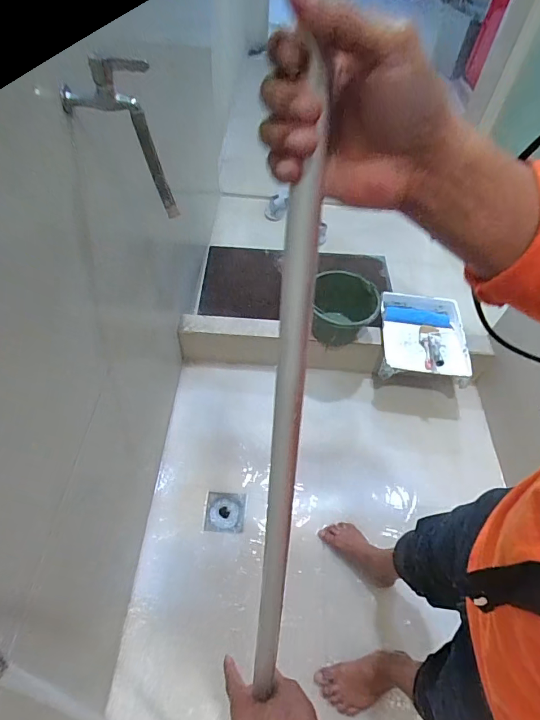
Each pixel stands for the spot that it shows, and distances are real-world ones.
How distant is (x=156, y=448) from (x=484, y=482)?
44.06 inches

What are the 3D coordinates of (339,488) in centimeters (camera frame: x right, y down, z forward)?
(23.1, 42.7, 138.4)

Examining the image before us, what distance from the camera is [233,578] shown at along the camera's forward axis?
1162 millimetres

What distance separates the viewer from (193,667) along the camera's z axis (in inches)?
40.80

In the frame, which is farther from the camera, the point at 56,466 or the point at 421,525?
the point at 56,466

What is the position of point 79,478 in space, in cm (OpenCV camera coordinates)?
(-57.9, 36.2, 126.5)

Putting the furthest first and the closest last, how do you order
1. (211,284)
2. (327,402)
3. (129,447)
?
(211,284)
(327,402)
(129,447)

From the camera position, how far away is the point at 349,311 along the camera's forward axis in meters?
1.546

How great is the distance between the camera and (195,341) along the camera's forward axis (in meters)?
1.536

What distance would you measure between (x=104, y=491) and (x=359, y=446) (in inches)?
33.92

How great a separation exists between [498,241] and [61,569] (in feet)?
4.345

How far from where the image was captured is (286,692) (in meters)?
0.444

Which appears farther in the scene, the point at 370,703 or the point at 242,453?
the point at 242,453

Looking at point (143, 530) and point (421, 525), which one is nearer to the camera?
point (421, 525)

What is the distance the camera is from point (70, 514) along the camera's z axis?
1.223m

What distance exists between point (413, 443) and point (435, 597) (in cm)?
73.0

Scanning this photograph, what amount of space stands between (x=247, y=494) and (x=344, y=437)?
40.9cm

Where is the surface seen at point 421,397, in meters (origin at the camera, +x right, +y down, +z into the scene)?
(0.582, 0.145, 1.600)

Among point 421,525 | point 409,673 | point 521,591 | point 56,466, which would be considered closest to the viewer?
point 521,591

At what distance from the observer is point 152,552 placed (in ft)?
4.002

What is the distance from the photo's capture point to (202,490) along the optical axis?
4.360ft

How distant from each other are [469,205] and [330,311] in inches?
50.56

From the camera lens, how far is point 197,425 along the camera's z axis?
1.445 metres
